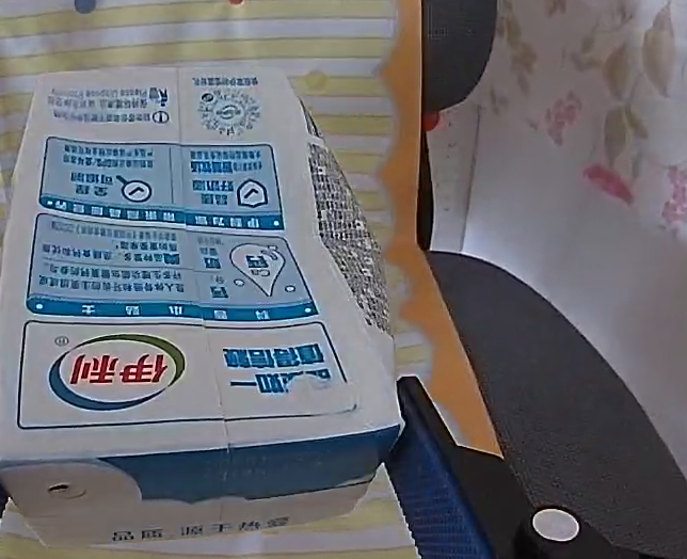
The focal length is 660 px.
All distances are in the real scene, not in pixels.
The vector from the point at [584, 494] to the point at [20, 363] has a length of 0.262 m.
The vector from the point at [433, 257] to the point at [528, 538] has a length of 0.386 m.
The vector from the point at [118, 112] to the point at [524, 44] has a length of 0.698 m.
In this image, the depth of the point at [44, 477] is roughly 0.090 m.
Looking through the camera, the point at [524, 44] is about 0.739 m away.
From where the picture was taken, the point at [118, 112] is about 0.145 m away.
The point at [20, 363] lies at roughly 0.095 m from the camera.
